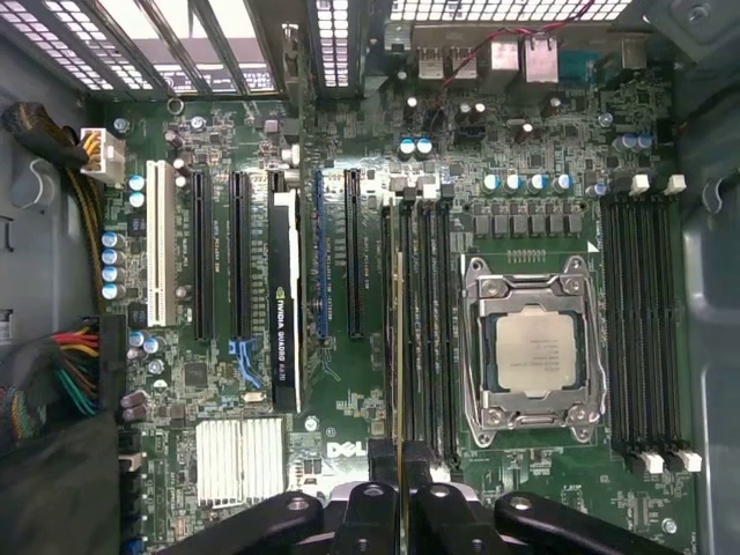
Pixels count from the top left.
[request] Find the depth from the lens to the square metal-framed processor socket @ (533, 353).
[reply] ~24.5 centimetres
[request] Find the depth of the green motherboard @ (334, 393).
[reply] ~24.8 centimetres
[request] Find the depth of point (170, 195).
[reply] ~24.1 centimetres
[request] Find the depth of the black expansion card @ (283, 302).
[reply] ~18.0 centimetres
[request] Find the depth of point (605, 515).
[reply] ~24.9 centimetres
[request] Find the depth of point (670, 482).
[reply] ~25.1 centimetres
